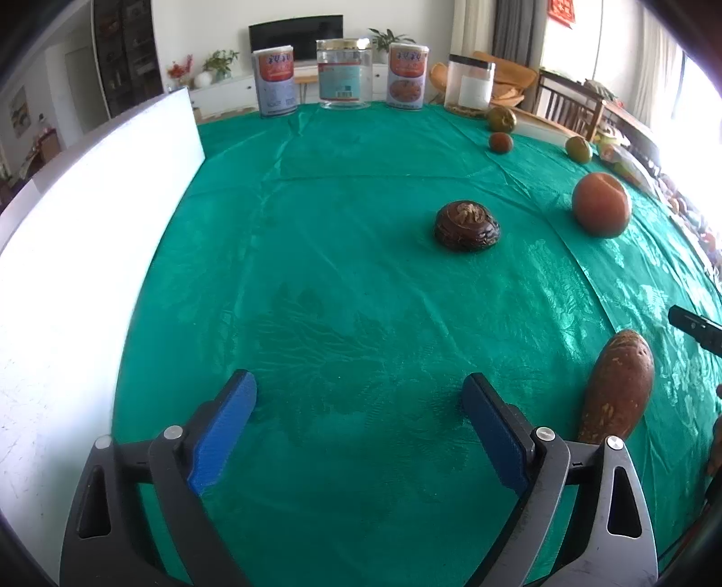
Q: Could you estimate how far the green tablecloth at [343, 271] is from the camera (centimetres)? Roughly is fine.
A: 16 cm
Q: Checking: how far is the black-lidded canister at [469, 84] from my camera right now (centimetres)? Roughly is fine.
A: 34 cm
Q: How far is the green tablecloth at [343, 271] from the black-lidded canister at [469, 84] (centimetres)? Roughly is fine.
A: 44 cm
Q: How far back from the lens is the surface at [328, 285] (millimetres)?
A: 151 mm
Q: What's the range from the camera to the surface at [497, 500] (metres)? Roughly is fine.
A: 0.08 m
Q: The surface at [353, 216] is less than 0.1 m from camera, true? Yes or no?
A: no
